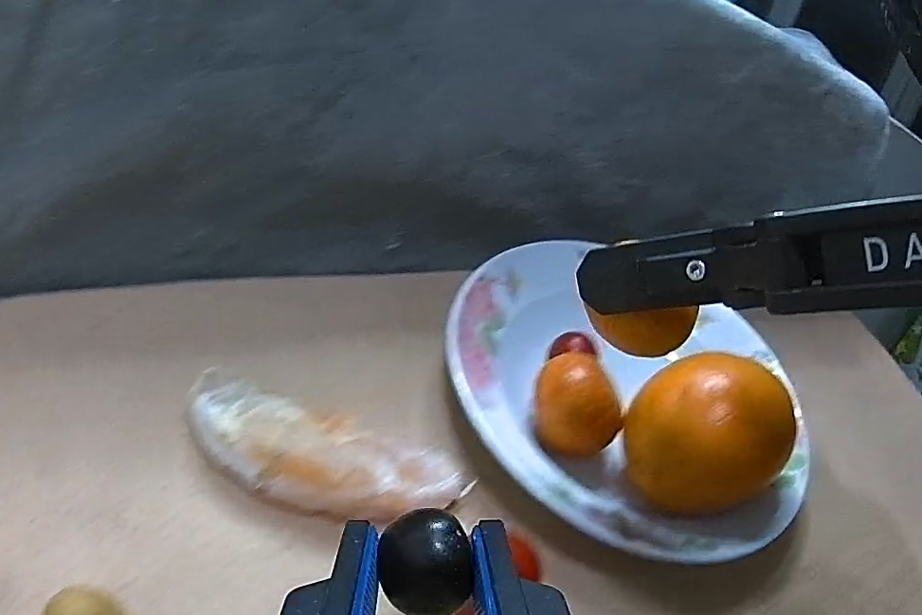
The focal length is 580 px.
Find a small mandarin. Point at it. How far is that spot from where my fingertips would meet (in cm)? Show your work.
Where the fingertips would meet: pixel (424, 540), depth: about 13.1 cm
Small mandarin: pixel (576, 404), depth: about 21.3 cm
Forward = object depth - fingertip depth = 21.3 - 13.1 = 8.2 cm
Right of the fingertips: about 5.6 cm
Down from the fingertips: about -2.9 cm
Straight-line distance = sqrt(forward^2 + right^2 + down^2) = sqrt(8.2^2 + 5.6^2 + (-2.9)^2) = 10.3 cm
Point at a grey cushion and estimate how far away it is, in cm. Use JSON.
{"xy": [295, 91], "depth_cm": 20.9}
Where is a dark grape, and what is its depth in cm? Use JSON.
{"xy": [427, 565], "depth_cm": 11.0}
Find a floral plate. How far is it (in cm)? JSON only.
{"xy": [484, 347], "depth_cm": 24.1}
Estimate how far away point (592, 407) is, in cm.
21.2
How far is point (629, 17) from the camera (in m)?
0.219
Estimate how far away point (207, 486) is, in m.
0.191
